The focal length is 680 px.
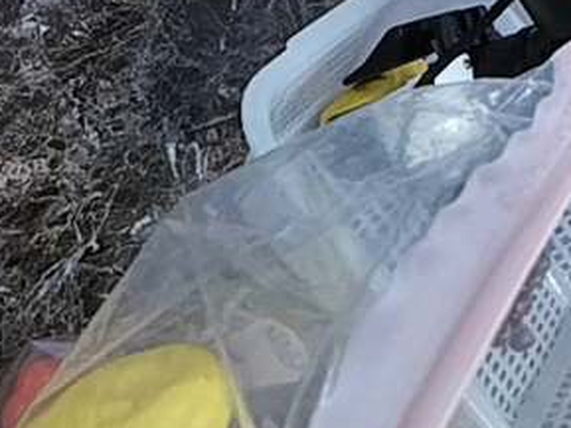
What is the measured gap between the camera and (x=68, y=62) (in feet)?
1.28

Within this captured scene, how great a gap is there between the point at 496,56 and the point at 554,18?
0.194ft

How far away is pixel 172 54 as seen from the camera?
0.43 m

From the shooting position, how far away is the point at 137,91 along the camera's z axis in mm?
409

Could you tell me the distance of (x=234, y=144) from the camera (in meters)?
0.43

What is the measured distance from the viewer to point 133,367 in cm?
24.4

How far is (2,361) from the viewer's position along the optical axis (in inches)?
12.45

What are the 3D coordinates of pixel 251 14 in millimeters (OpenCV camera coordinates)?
(-24, -145, 478)

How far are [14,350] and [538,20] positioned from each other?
0.31 meters

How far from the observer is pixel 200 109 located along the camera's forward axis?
42.9 centimetres

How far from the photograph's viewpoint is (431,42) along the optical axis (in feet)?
1.20

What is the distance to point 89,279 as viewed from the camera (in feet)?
1.17

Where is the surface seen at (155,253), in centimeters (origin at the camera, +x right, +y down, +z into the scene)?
(-7.1, 2.1, 36.3)

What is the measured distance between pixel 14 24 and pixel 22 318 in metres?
0.18

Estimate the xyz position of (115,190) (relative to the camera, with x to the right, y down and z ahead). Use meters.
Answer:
(-0.097, -0.014, 0.380)

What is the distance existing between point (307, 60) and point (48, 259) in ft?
0.56
